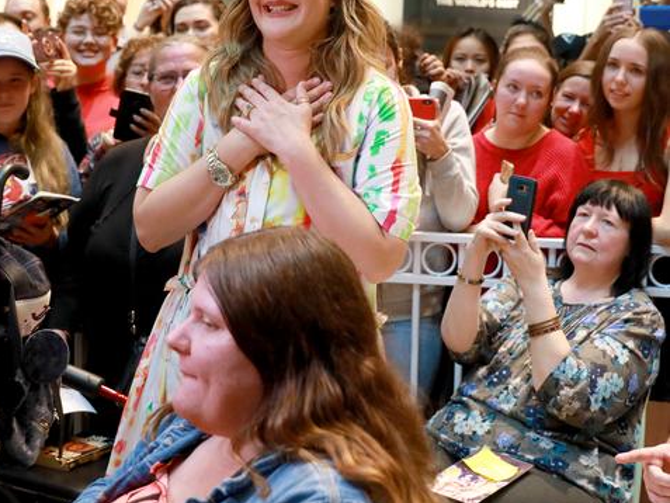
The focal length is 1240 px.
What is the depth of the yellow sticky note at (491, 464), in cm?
302.3
